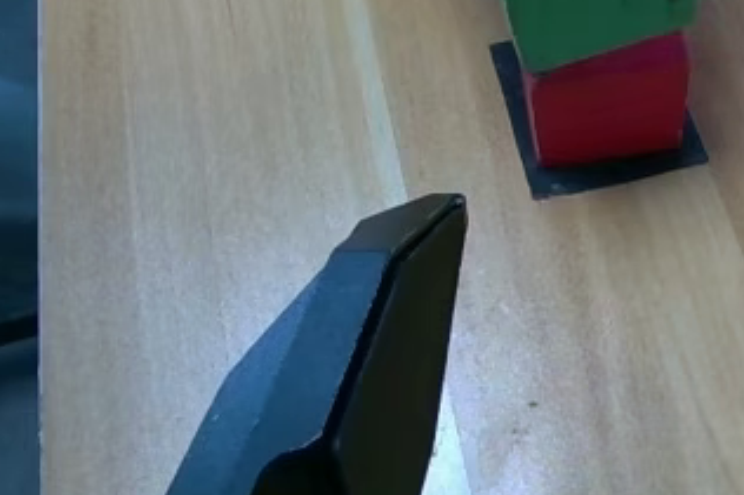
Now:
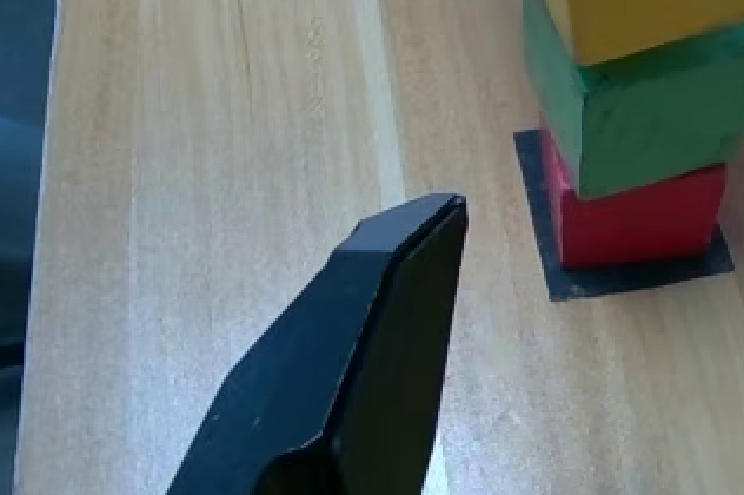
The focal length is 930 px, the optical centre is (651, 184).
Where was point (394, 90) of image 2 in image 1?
[371, 12]
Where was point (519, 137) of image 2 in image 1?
[494, 49]
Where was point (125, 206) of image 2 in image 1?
[121, 136]
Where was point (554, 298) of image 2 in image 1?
[536, 196]
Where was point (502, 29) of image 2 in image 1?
out of view
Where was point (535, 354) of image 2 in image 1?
[521, 249]
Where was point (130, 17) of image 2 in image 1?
out of view
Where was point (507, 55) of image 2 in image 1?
out of view
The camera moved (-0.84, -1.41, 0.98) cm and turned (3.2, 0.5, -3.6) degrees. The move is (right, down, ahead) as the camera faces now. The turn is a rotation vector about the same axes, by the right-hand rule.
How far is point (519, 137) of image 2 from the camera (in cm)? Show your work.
Same point in image 1: (494, 49)
Lens distortion: small
Corrected for the turn = (494, 49) rotated by (-3.2, -0.5, 3.6) degrees = (494, 92)
Disparity in y = 92 - 137 = -45 px
Pixels from centre = 92 - 184 = -92 px
Depth = (focal length * move down - pixels from centre * move ahead) / disparity = (930 * (-1.41) - (-92) * 0.98) / (-45) = (-1311.3 - (-90.16)) / (-45) = -1221.14 / (-45) = 27.1 cm
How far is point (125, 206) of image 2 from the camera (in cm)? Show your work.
Same point in image 1: (121, 136)
Lens distortion: small
Corrected for the turn = (121, 136) rotated by (-3.2, -0.5, 3.6) degrees = (114, 154)
Disparity in y = 154 - 206 = -52 px
Pixels from centre = 154 - 184 = -30 px
Depth = (focal length * move down - pixels from centre * move ahead) / disparity = (930 * (-1.41) - (-30) * 0.98) / (-52) = (-1311.3 - (-29.4)) / (-52) = -1281.9 / (-52) = 24.7 cm
